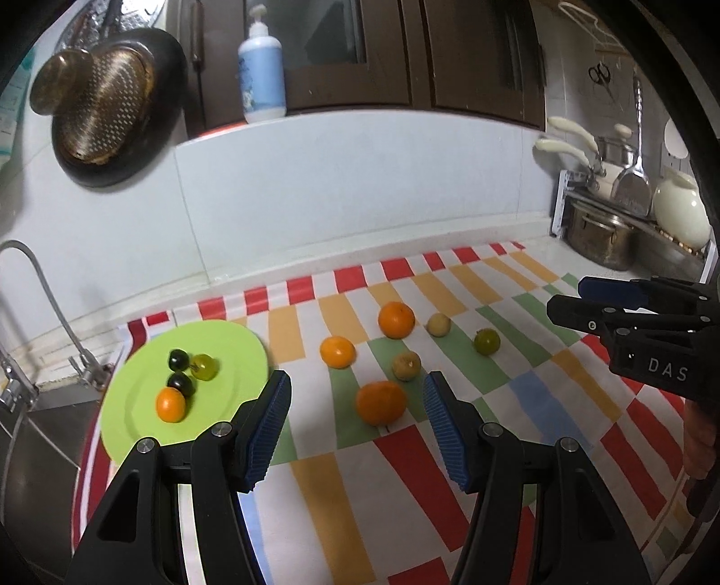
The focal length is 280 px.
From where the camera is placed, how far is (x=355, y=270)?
0.412m

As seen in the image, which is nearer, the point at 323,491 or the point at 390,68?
the point at 323,491

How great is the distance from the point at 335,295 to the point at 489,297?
0.216m

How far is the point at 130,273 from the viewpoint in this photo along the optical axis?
30.9 centimetres

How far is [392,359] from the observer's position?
0.278m

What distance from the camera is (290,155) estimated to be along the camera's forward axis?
0.315 meters

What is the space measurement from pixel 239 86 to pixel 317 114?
14.1 centimetres

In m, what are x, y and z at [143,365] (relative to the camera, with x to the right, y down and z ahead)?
(-0.270, 0.076, 0.267)

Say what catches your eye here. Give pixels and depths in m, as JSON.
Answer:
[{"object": "green plate", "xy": [135, 405], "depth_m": 0.224}]

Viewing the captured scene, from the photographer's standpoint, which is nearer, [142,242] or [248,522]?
[248,522]

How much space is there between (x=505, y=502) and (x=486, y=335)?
238mm

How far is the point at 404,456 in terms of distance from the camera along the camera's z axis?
0.621 ft

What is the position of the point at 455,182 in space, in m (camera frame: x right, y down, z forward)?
(0.167, -0.207, 0.414)

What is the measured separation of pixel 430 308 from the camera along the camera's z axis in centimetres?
34.4

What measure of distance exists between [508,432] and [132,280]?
1.521 feet

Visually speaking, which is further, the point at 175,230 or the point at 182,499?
the point at 175,230

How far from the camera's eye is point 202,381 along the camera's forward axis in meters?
0.258

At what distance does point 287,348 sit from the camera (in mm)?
304
